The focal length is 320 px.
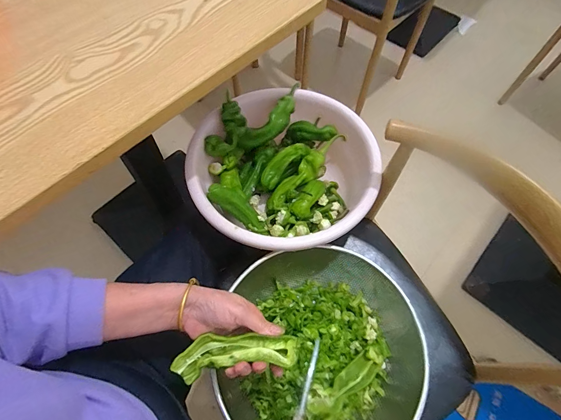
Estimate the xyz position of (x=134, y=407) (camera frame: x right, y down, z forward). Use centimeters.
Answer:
(-15.6, 21.2, 33.9)

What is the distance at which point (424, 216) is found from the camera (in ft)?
3.607

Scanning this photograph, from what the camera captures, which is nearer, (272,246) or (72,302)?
(72,302)

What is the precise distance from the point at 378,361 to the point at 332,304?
11.1 centimetres

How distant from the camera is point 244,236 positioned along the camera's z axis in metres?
0.496

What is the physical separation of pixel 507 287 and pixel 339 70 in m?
1.169

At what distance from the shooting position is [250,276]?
1.851 feet

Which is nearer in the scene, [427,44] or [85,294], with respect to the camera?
[85,294]

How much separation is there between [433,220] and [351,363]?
750 mm

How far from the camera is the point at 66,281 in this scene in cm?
34.8

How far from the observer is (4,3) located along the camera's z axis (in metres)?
0.622

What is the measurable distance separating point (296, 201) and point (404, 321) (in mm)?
284

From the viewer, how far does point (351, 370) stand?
0.480m

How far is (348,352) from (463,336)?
20.84 inches

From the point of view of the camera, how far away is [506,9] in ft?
4.315

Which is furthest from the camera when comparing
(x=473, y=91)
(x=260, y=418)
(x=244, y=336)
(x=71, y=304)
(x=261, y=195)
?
(x=473, y=91)

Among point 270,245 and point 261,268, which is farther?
point 261,268

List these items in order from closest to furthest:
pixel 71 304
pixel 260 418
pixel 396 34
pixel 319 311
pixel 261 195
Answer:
1. pixel 71 304
2. pixel 260 418
3. pixel 319 311
4. pixel 261 195
5. pixel 396 34

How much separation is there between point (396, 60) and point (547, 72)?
2.166 ft

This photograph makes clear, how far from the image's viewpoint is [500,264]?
98.5cm

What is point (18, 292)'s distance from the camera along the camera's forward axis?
31.7 cm

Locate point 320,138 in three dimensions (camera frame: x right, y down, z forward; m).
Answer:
(0.081, -0.146, 0.644)

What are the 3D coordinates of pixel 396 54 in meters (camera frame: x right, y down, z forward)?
(0.464, -0.618, 1.260)
